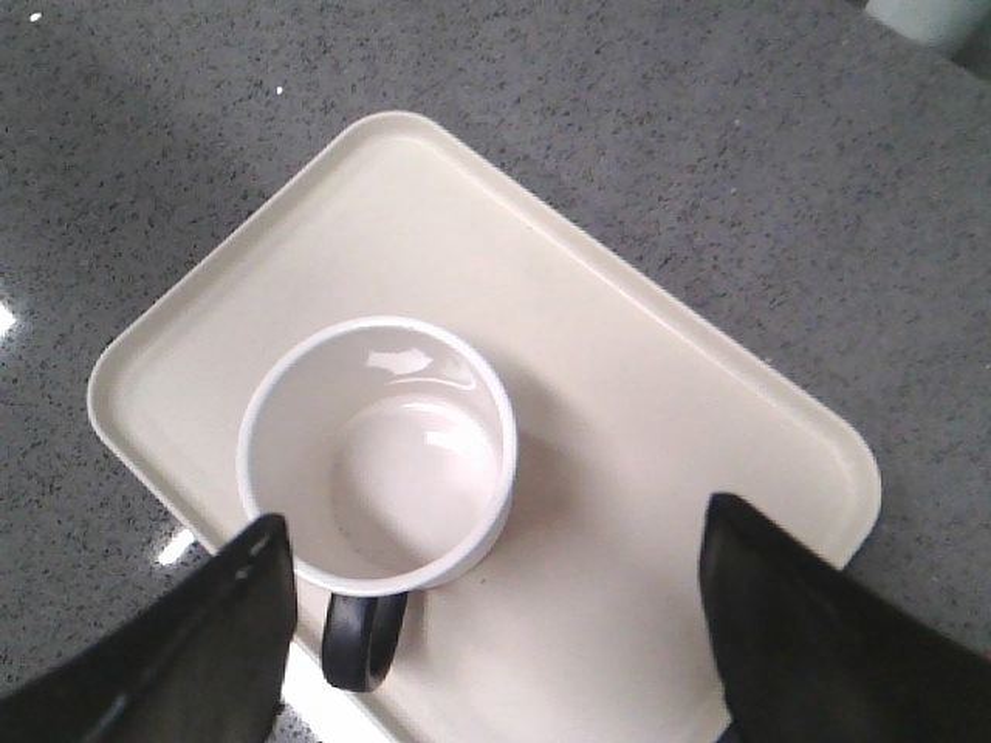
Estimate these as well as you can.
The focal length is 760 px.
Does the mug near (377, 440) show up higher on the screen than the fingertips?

Yes

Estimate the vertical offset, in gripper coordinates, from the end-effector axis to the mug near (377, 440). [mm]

Down 88 millimeters

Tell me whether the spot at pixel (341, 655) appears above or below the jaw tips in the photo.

Below

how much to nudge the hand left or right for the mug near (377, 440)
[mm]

Left 56 millimeters

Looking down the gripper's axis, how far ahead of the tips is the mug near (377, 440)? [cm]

~21.3 centimeters

